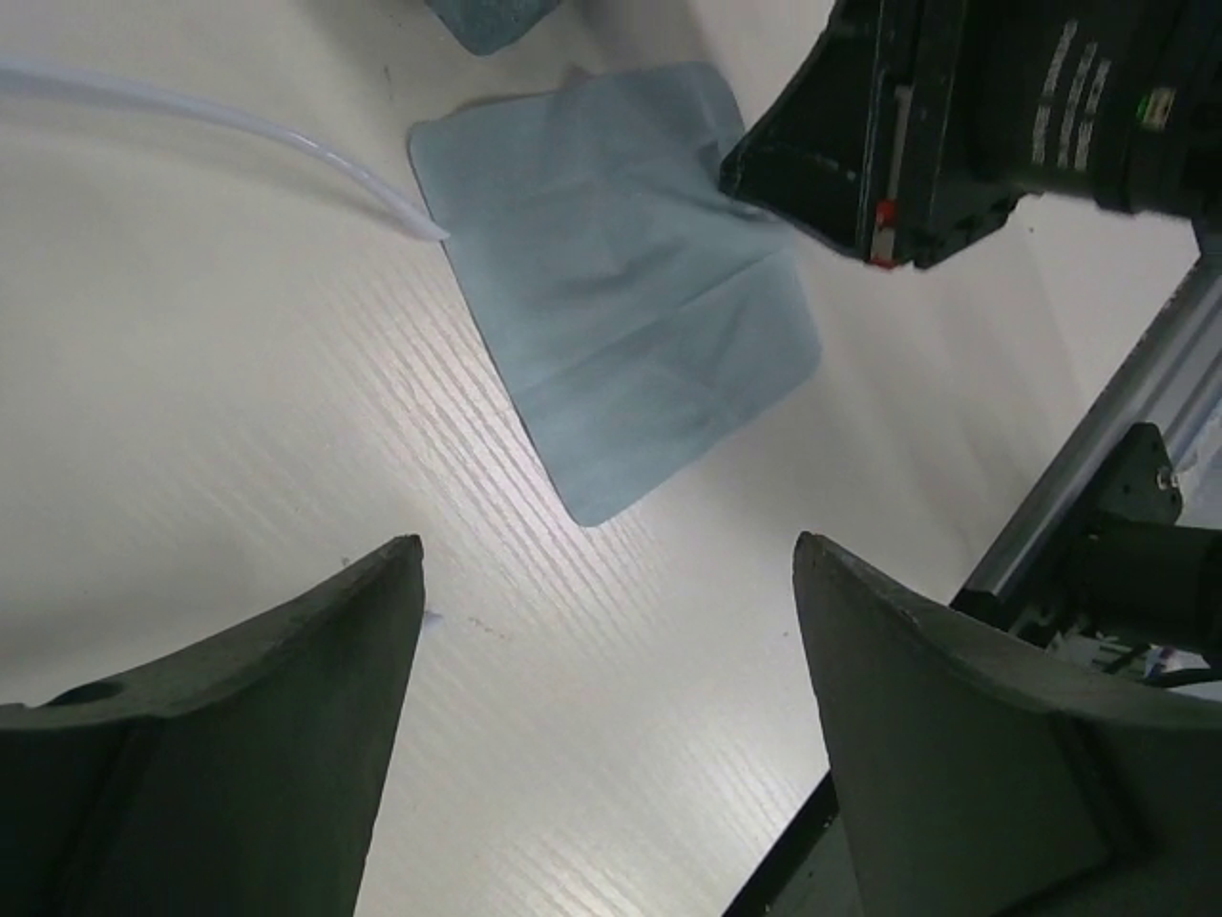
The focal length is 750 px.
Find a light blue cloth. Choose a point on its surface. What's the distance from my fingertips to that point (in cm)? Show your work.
Where the fingertips would meet: at (600, 547), depth: about 14.9 cm
Light blue cloth: at (638, 304), depth: about 26.4 cm
Ahead = object depth - fingertip depth = 26.4 - 14.9 = 11.5 cm
Right of the fingertips: about 1.2 cm
Down from the fingertips: about -7.2 cm
Total distance = sqrt(ahead^2 + right^2 + down^2) = sqrt(11.5^2 + 1.2^2 + (-7.2)^2) = 13.6 cm
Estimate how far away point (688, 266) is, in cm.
27.5
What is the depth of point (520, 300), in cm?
24.2
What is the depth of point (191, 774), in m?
0.069
